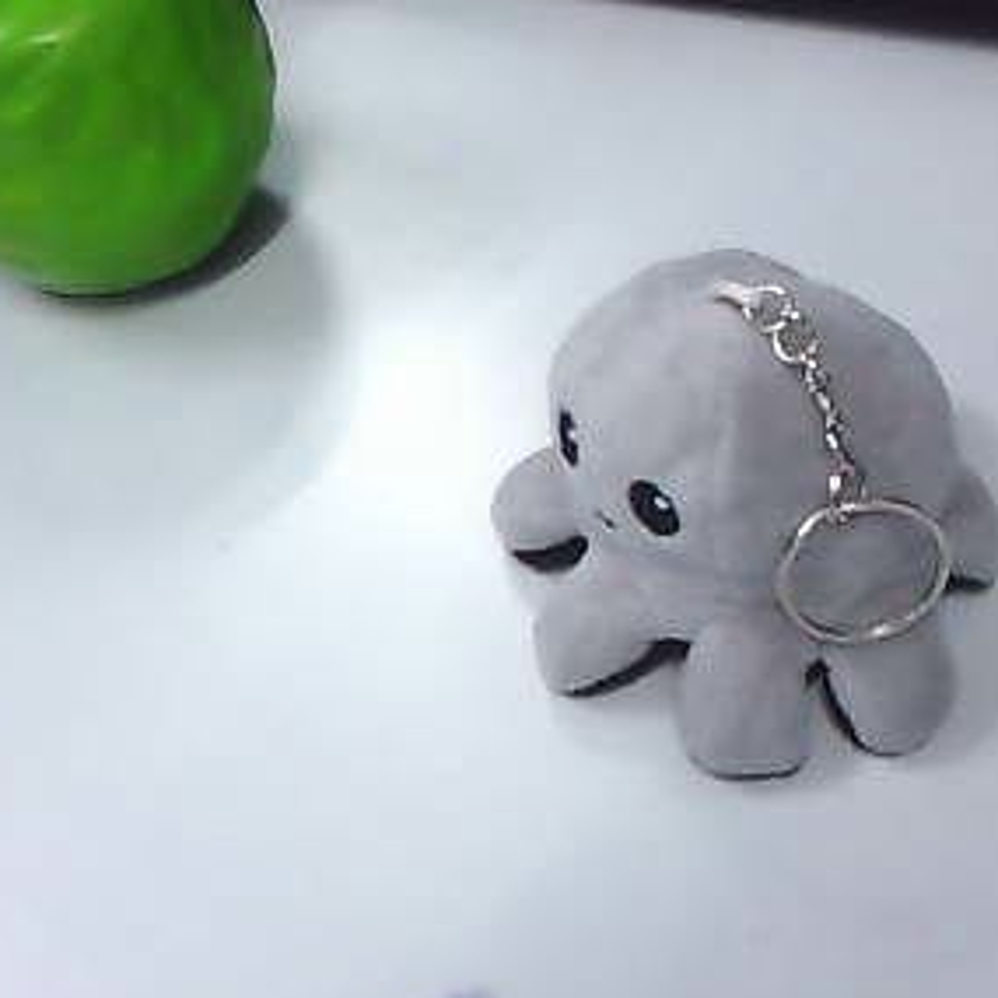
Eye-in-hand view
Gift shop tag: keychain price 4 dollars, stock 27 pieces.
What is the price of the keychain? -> 4 dollars
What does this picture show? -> A grey plush octopus keychain sits on a white surface, with a shiny green rounded object partly in view at the top left.
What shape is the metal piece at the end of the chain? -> It is a round ring.
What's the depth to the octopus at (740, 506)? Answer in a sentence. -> Its depth is about 22.5 centimetres.
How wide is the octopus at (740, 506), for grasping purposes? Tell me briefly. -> Around 6.4 centimetres across.
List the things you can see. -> grey octopus keychain, green rounded object, white surface
